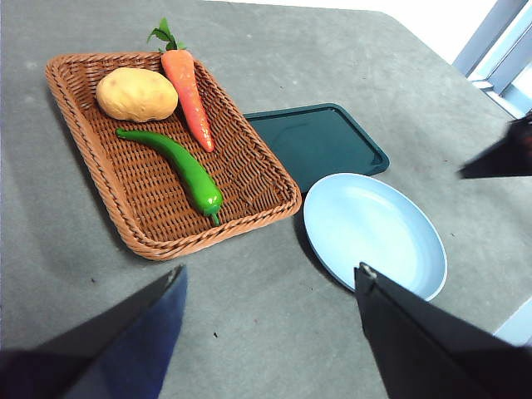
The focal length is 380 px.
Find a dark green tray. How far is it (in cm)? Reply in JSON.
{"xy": [316, 145], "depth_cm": 59.0}
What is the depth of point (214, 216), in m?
0.41
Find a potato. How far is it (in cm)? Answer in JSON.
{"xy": [136, 94], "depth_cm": 44.3}
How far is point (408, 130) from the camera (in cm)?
72.5
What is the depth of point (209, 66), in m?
0.64
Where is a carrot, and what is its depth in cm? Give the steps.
Location: (191, 94)
Edge pixels: (159, 25), (213, 140)
Size in pixels = √((213 − 159)² + (140 − 25)²) = 127 px
Physical size ≈ 16.7 cm
Distance from the camera = focal length × physical size ÷ size in pixels = 380 × 16.7 ÷ 127 = 50.0 cm
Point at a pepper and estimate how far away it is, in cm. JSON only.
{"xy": [175, 161], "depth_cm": 42.7}
